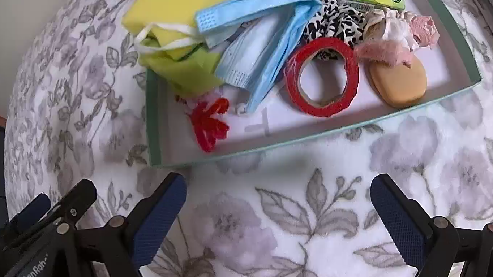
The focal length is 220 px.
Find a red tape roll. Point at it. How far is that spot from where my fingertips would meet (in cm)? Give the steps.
Where the fingertips would meet: at (278, 170), depth ≈ 12.9 cm
Red tape roll: at (303, 54), depth ≈ 15.3 cm
Forward = object depth - fingertip depth = 15.3 - 12.9 = 2.4 cm
Right of the fingertips ≈ 1.8 cm
Down from the fingertips ≈ -7.5 cm
Distance = sqrt(forward^2 + right^2 + down^2) = sqrt(2.4^2 + 1.8^2 + (-7.5)^2) = 8.1 cm
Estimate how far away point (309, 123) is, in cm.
17.5
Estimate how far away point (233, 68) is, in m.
0.16
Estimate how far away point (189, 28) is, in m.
0.14
